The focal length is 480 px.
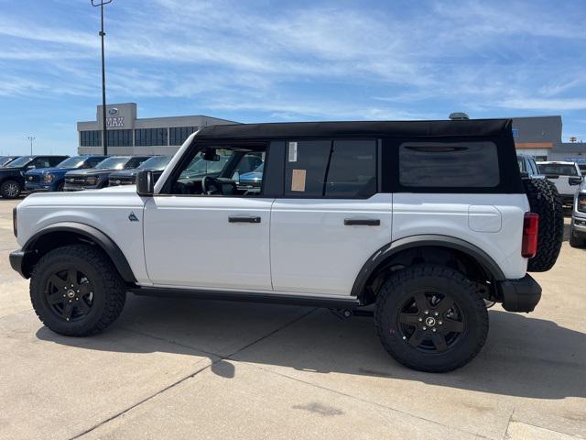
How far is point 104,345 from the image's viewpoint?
4039mm

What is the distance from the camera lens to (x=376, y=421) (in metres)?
2.92

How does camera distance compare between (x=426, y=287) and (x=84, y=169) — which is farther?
(x=84, y=169)

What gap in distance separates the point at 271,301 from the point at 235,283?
0.32 metres

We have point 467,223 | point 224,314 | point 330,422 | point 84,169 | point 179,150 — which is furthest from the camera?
point 84,169

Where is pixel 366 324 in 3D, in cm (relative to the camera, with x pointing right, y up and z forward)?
(72, -102, 475)

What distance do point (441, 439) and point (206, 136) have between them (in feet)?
9.32

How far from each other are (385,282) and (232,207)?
1.32 meters

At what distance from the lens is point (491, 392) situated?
331 cm

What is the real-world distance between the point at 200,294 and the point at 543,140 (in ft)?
184

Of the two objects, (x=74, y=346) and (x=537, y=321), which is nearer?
(x=74, y=346)

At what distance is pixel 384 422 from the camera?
9.55 feet

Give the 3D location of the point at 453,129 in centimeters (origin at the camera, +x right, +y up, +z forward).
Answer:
(118, 66, 354)

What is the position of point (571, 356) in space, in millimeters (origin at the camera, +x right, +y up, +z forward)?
(2277, -1110, 3953)

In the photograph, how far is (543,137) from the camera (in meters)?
52.1

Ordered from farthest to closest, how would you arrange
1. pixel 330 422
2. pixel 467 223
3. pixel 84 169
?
pixel 84 169, pixel 467 223, pixel 330 422

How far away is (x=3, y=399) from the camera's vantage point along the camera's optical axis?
3.09m

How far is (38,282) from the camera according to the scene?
13.6 feet

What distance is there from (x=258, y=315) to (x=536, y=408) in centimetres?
260

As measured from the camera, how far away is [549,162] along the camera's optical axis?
16859 millimetres

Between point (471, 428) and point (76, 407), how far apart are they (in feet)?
7.89

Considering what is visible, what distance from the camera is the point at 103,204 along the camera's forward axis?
4102 millimetres

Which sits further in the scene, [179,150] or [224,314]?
[224,314]
